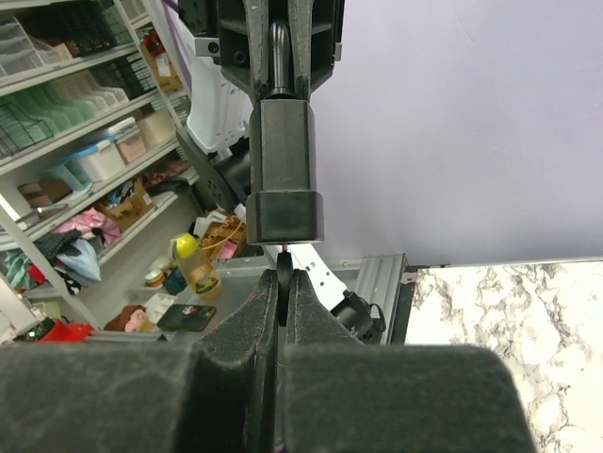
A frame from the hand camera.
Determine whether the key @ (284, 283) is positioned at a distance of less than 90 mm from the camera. no
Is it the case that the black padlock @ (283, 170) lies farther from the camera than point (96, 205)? no
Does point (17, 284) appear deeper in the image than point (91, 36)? no
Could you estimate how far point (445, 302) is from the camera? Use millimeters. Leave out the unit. 660
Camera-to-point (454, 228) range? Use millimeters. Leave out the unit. 729
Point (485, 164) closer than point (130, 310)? yes
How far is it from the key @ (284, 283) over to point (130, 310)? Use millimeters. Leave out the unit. 2131
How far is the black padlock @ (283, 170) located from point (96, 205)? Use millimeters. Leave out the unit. 2248
